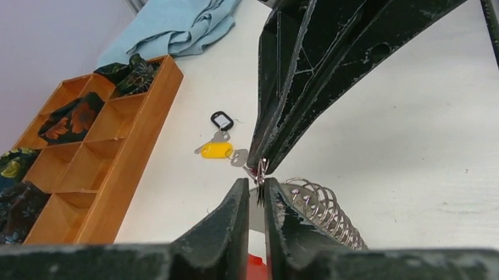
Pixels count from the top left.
remaining fingertip advance to the wooden tray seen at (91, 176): 18.7 centimetres
approach-axis distance from fingertips to the yellow key seen at (215, 150): 18.6 centimetres
distance from fingertips to the plain silver key seen at (223, 135): 30.1 centimetres
sideways offset of the wooden tray from fingertips: Left: 24.3 centimetres
hand lateral shift for the yellow key seen at (215, 150): Left: 5.5 centimetres
